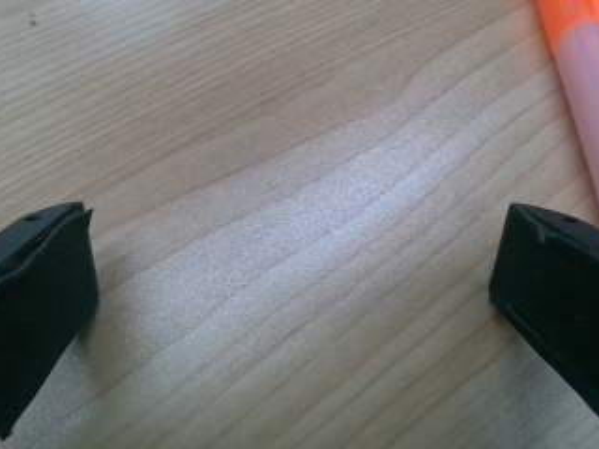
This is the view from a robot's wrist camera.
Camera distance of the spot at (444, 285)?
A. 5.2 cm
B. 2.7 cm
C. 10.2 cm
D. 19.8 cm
C.
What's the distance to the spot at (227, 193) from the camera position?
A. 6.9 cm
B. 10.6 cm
B.
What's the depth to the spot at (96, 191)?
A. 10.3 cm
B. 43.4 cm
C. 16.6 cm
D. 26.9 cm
A.
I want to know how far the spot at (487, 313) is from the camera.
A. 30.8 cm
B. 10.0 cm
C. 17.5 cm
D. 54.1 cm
B.
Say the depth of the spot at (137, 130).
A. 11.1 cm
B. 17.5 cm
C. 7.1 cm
A.
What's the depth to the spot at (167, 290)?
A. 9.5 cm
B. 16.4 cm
A.
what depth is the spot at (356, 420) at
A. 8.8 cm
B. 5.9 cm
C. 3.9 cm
A.
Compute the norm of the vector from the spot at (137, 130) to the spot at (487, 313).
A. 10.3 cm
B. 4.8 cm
A.
